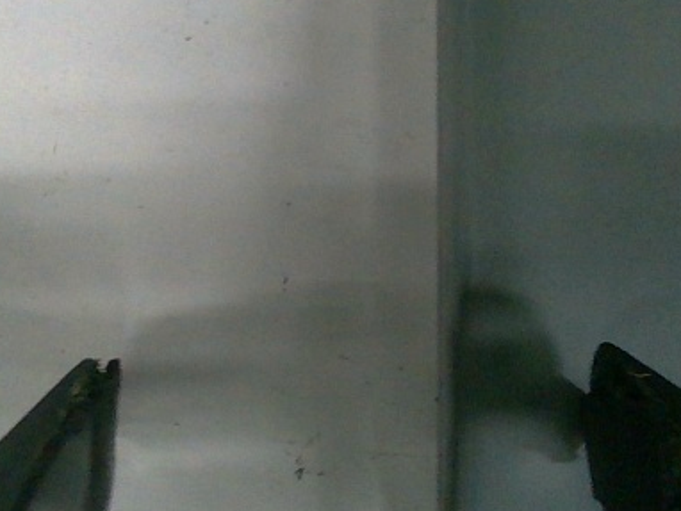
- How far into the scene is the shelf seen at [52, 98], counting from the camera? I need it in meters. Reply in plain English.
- About 0.099 metres from the camera.
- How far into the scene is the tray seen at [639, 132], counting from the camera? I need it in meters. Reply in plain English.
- About 0.113 metres from the camera.
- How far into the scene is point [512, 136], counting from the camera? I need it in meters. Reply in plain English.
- About 0.110 metres from the camera.
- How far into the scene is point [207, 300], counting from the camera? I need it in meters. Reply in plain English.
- About 0.102 metres from the camera.
